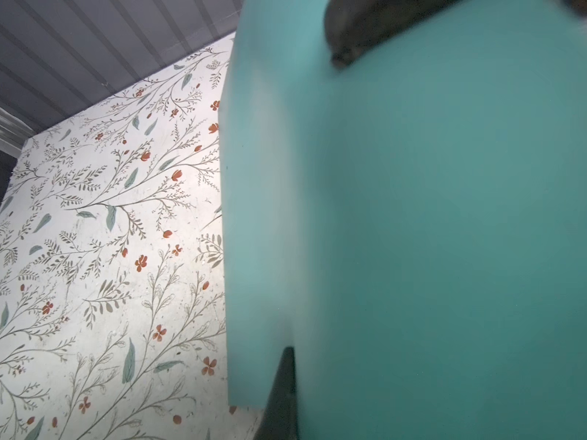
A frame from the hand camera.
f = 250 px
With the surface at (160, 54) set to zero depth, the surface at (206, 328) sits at -23.3 centimeters.
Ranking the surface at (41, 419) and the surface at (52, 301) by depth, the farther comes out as the surface at (52, 301).
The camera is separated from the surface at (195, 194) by 28.7 centimeters.
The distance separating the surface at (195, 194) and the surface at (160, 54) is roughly 32.9 centimeters.
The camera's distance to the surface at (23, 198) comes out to 39.4 centimeters.
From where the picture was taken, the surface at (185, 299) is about 23.8 centimeters away.
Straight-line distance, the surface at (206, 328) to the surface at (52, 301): 21.4 centimeters.
